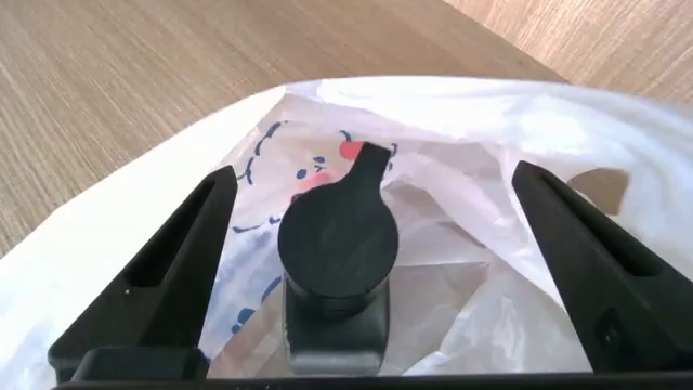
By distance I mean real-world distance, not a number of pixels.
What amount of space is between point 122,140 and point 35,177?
0.183 feet

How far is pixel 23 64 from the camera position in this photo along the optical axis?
26.4cm

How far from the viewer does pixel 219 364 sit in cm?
18.8

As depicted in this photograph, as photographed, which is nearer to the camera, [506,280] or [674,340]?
[674,340]

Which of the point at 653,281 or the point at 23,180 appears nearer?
the point at 653,281

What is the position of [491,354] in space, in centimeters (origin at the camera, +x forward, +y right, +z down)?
(19.2, 8.1, 8.9)

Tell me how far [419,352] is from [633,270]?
136 millimetres

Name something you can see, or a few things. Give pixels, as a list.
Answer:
- round black lid [338,244]
- bag [455,141]

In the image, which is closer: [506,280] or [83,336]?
[83,336]

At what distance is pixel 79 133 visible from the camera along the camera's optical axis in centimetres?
23.7

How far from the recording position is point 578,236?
0.281 feet

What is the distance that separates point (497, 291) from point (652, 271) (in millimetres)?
140

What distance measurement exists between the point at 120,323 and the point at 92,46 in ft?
0.953

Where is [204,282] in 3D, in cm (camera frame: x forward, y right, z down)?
(9.2, -3.6, 2.3)

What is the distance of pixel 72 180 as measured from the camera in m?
0.222

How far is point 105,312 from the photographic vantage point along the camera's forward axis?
6.9cm

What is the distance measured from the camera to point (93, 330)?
0.214 feet

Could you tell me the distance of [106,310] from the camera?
6.9 cm
